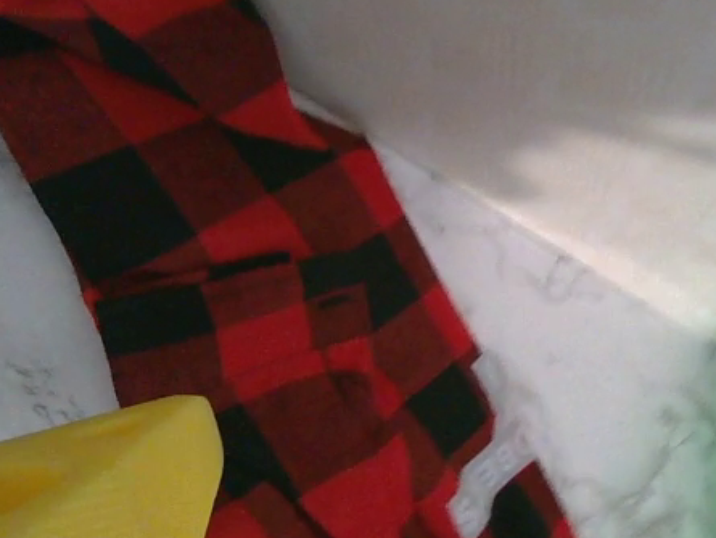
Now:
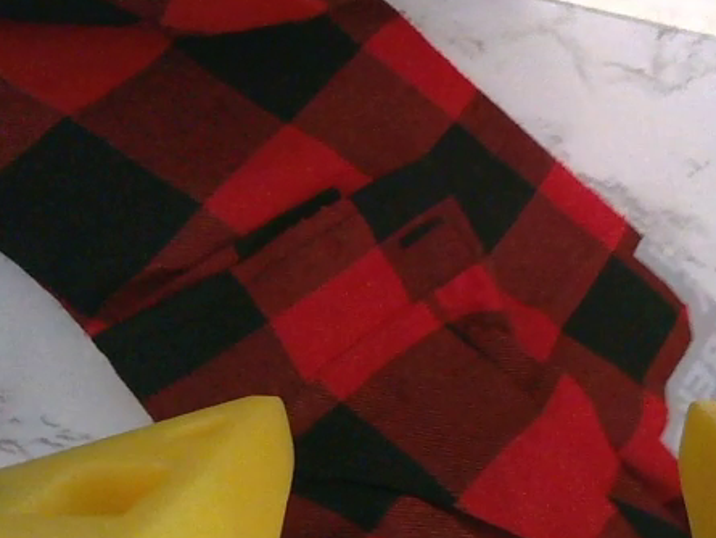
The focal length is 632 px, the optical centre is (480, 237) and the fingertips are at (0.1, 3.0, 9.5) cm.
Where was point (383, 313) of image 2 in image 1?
[291, 350]
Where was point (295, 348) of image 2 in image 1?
[225, 355]
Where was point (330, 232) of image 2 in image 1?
[276, 282]
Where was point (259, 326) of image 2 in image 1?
[207, 331]
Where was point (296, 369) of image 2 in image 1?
[221, 370]
